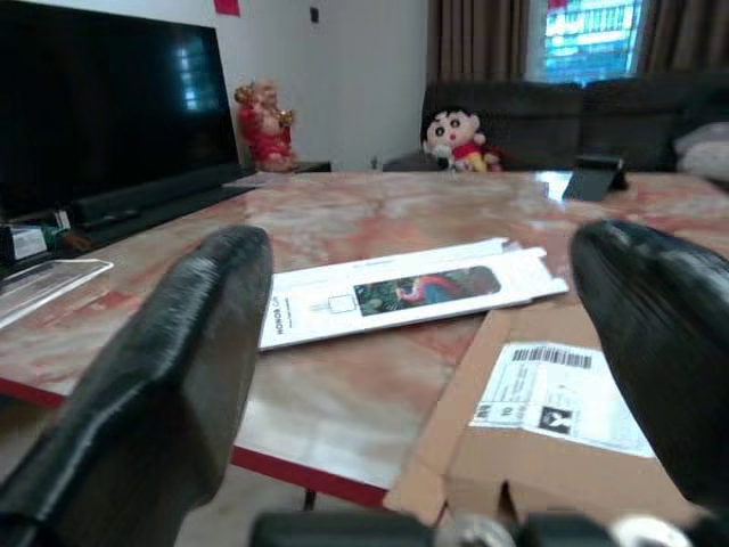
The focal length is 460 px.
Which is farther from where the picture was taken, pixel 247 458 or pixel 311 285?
pixel 311 285

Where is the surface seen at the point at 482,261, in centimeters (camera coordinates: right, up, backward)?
(11.5, 0.4, -44.7)

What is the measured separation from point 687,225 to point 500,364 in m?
0.455

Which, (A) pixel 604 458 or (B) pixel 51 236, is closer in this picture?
(A) pixel 604 458

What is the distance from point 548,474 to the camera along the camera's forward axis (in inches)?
8.94

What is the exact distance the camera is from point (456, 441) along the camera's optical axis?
10.18 inches

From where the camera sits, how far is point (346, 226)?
70.4 centimetres

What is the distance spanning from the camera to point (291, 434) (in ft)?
0.920

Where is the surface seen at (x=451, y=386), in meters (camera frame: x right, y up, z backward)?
(0.058, -0.080, -0.306)

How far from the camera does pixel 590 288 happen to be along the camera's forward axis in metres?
0.092

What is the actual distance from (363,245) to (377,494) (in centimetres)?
39.8

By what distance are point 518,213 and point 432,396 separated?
0.468 metres

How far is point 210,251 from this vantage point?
0.076m

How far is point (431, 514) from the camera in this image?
8.52 inches

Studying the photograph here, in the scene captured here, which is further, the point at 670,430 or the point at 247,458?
the point at 247,458

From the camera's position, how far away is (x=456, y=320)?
1.313 ft

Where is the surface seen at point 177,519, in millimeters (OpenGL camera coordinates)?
(-27, -37, -67)

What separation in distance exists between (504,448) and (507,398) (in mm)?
44

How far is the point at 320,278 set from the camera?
438 mm

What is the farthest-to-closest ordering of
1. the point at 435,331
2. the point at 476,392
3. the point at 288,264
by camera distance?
the point at 288,264 > the point at 435,331 > the point at 476,392

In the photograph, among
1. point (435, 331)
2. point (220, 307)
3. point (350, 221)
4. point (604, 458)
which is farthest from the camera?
point (350, 221)

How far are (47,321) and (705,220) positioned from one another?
0.807 metres

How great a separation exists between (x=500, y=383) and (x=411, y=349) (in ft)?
0.265
